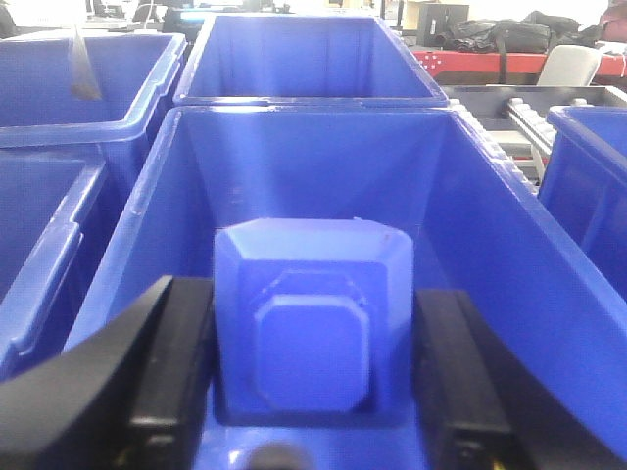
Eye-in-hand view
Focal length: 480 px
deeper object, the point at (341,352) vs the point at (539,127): The point at (539,127)
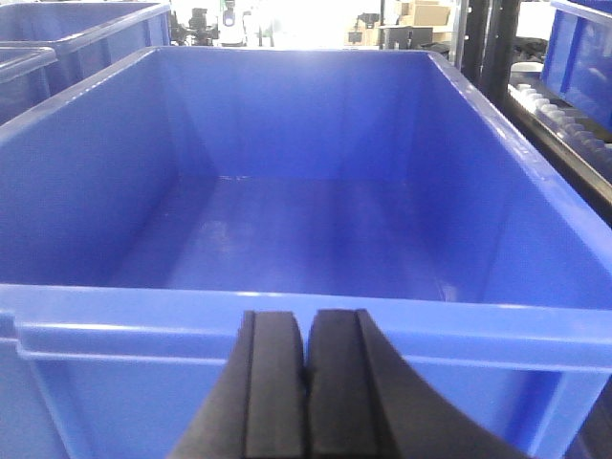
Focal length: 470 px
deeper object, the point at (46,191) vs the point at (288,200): The point at (288,200)
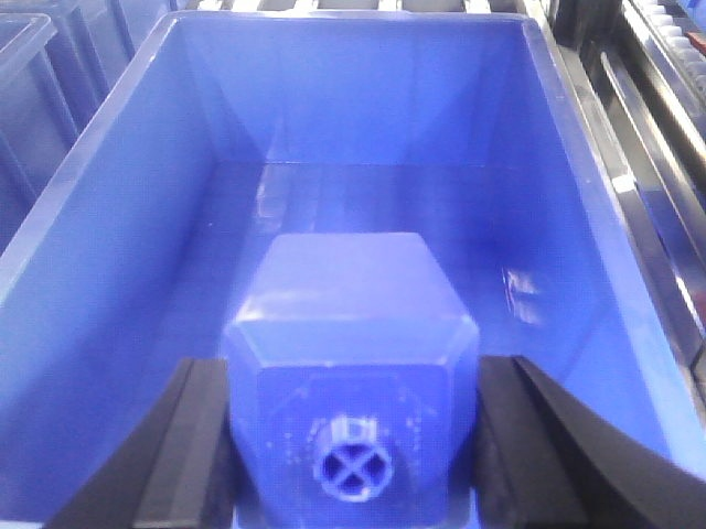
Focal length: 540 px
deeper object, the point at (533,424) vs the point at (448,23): The point at (448,23)
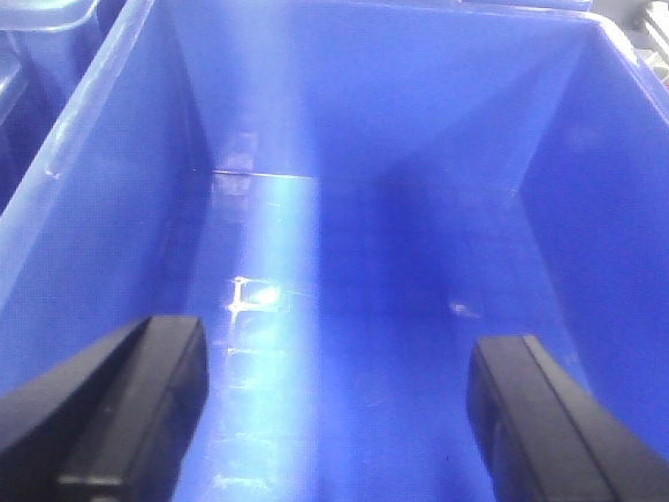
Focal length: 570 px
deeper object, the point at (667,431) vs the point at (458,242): The point at (458,242)
